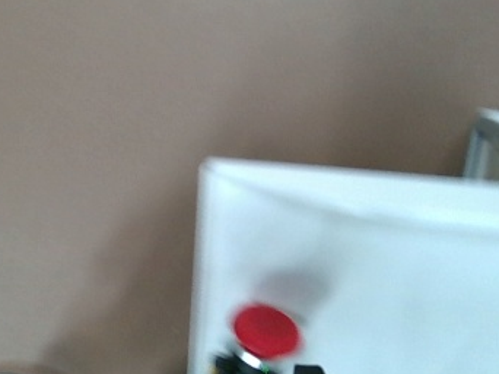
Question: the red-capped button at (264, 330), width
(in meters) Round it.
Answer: 0.03

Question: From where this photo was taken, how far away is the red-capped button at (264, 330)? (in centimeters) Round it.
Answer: 29

